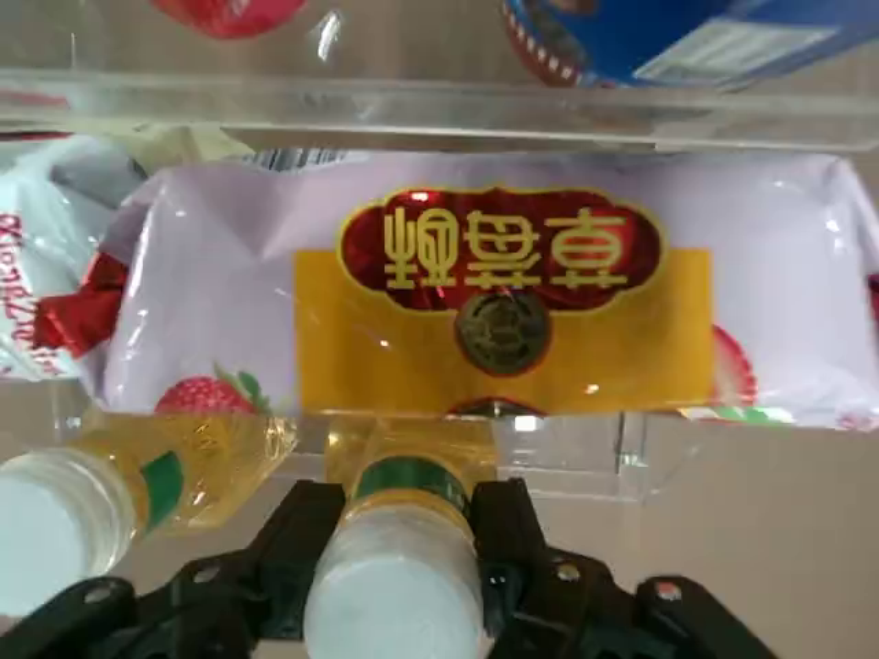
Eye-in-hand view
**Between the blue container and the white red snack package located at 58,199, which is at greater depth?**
The white red snack package is further.

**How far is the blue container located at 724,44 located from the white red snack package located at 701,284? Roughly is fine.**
5 centimetres or so.

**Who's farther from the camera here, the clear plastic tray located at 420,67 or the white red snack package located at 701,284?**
The clear plastic tray is deeper.

